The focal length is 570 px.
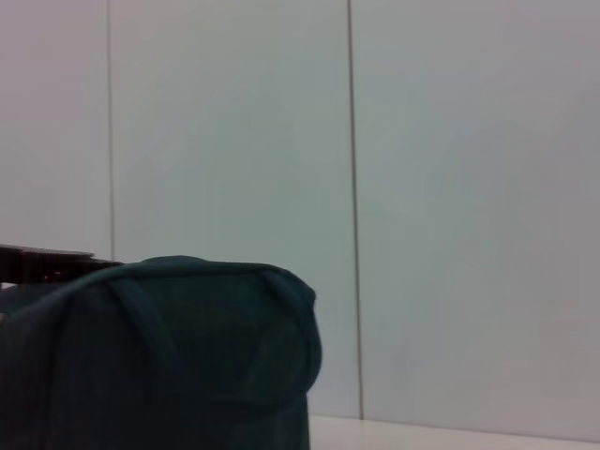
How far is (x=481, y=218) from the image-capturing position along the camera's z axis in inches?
24.69

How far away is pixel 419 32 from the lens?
65.6cm

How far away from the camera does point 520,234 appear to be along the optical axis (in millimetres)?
610

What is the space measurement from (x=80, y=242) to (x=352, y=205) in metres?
0.448

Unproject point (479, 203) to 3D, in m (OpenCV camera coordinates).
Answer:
(0.191, -0.026, 0.628)

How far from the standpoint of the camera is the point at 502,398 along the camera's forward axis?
61.9 centimetres

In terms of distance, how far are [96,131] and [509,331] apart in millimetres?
646

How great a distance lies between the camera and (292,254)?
72.7 cm

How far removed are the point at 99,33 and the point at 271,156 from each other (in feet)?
1.158

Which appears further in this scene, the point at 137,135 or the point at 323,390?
the point at 137,135

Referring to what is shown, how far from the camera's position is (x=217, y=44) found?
775mm

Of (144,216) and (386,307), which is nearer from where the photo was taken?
(386,307)

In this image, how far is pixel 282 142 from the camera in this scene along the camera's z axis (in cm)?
73.2

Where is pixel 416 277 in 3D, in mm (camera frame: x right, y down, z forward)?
(128, 58, 659)

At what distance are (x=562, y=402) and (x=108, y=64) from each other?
0.751 meters

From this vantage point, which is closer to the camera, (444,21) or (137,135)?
(444,21)

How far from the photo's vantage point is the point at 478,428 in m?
0.631

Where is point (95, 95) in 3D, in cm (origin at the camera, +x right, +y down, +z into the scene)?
(-32.0, -20.0, 86.5)

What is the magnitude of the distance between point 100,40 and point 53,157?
0.642ft

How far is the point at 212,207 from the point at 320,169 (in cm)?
16.8

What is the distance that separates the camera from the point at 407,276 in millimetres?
664
